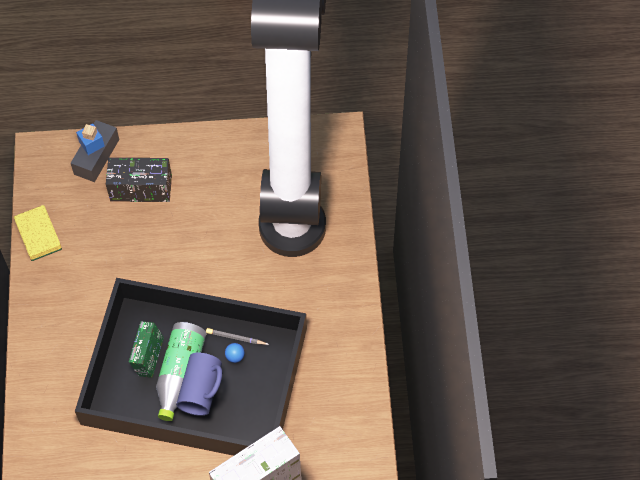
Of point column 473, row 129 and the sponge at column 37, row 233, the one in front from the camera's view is the sponge at column 37, row 233.
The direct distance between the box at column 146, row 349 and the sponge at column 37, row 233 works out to 0.39 metres.
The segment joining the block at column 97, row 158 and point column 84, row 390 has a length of 0.55 metres.
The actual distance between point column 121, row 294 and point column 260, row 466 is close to 0.56 metres.
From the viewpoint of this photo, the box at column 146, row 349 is 2.92 metres away.
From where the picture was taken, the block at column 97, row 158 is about 3.16 metres away.
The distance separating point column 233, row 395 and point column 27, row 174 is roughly 0.70 metres.
